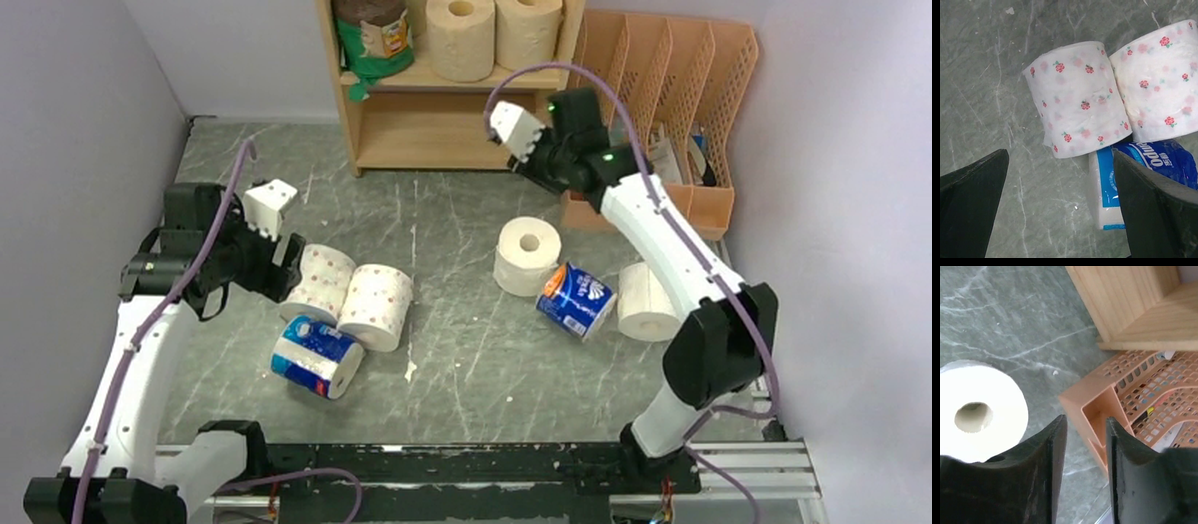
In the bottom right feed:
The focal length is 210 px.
distance left right from fingers to the plain white roll at [971, 414]? -> 13.4 cm to the left
At what distance from the camera does the plain white roll at [971, 414] appear? -> 23.5 cm
